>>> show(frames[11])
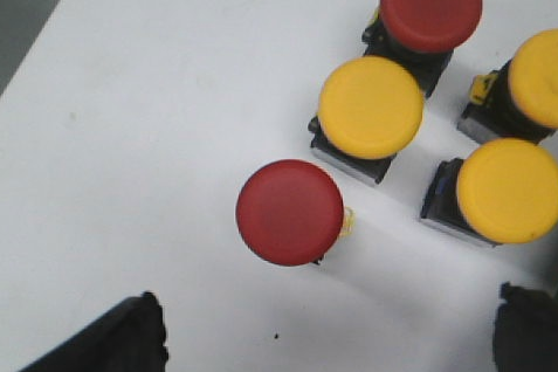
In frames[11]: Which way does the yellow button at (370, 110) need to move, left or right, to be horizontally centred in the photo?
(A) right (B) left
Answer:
B
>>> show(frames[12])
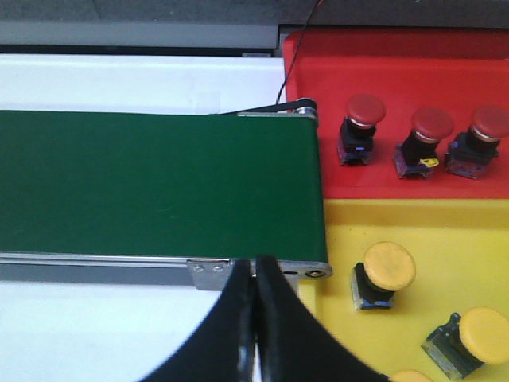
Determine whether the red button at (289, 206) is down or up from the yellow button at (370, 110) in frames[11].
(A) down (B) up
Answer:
A
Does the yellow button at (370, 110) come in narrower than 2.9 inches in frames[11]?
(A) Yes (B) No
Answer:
A
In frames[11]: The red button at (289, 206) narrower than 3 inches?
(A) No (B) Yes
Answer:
B
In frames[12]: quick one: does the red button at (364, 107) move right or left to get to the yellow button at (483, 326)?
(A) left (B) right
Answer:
B
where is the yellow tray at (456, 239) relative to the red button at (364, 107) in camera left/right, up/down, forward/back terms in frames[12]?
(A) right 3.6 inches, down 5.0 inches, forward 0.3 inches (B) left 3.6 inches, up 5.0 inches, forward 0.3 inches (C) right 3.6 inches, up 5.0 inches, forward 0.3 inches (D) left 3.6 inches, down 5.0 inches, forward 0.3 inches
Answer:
A
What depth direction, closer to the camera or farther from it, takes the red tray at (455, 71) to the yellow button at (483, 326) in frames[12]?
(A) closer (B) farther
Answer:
A
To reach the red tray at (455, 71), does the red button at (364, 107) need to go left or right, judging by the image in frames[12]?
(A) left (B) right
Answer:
B
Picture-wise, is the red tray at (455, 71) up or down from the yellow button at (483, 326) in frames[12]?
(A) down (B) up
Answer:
B
